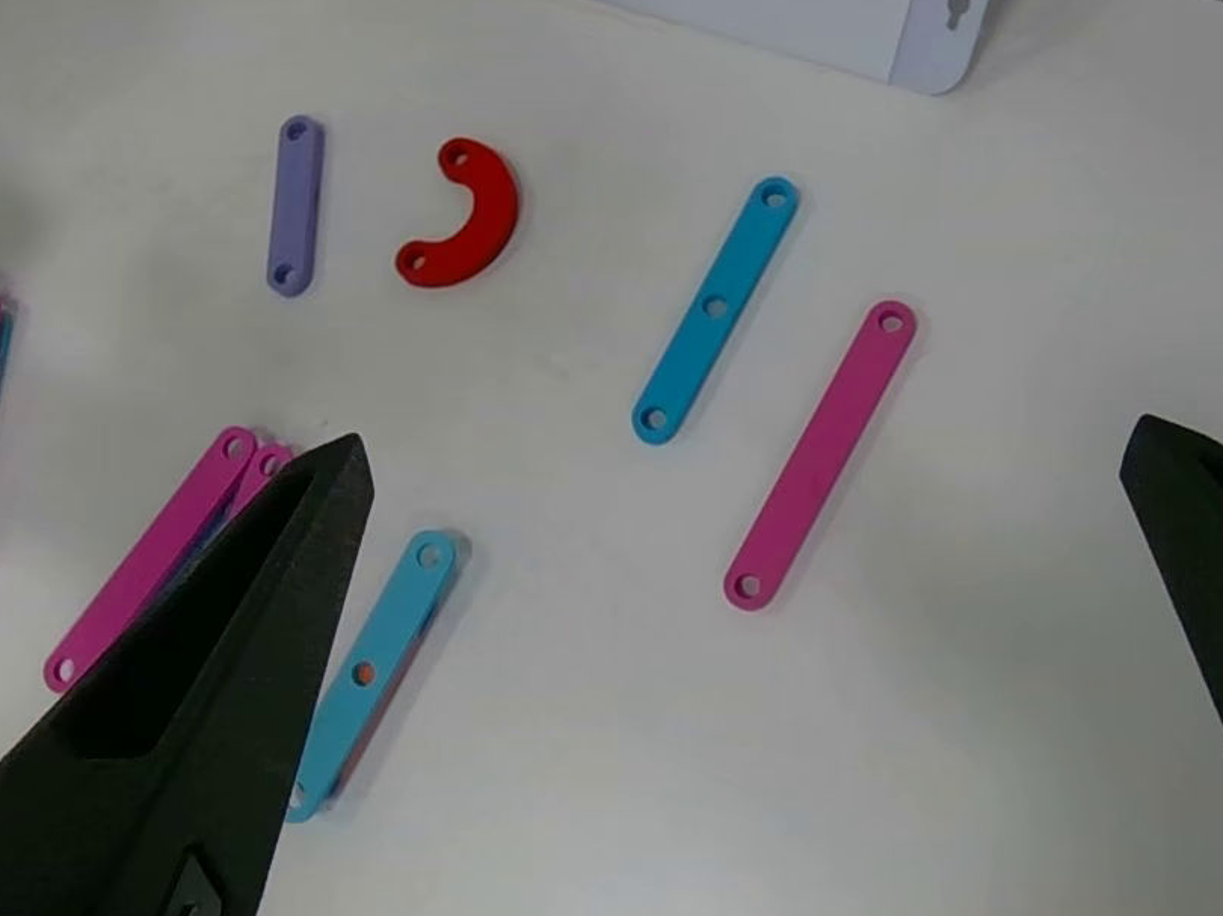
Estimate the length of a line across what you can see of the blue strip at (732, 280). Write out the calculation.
Physical span ≈ 12.2 cm
Endpoints: (644, 441), (787, 180)
Apparent span = √((787 - 644)² + (441 - 180)²) = 298 px
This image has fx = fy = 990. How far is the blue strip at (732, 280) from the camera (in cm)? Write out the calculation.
Distance from the camera = focal length · physical span / apparent span = 990 · 12.2 / 298 = 40.5 cm
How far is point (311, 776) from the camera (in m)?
0.36
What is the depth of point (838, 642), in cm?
34.9
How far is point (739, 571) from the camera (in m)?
0.35
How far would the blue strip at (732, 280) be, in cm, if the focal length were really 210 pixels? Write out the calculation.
Distance from the camera = focal length · physical span / apparent span = 210 · 12.2 / 298 = 8.6 cm
